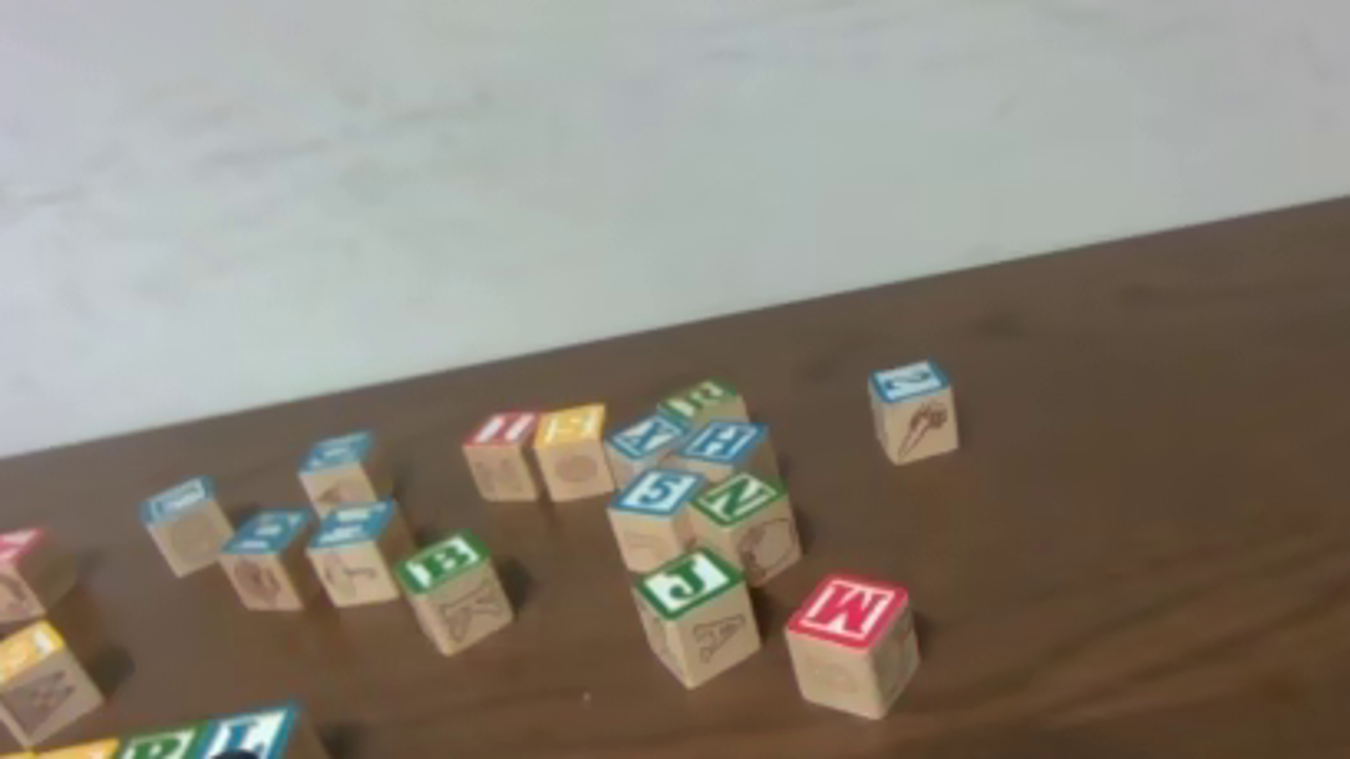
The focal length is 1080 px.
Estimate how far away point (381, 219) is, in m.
0.589
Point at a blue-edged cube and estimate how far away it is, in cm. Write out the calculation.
Position in the image: (364, 539)
Endpoints: (354, 504), (366, 603)
Size in the image = sqrt((366 - 354)^2 + (603 - 504)^2) = 100 px
Actual size: about 4.1 cm
Distance = focal length * actual size / size in the image = 1080 * 4.1 / 100 = 44.3 cm
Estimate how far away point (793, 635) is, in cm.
33.2
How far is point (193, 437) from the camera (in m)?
0.623
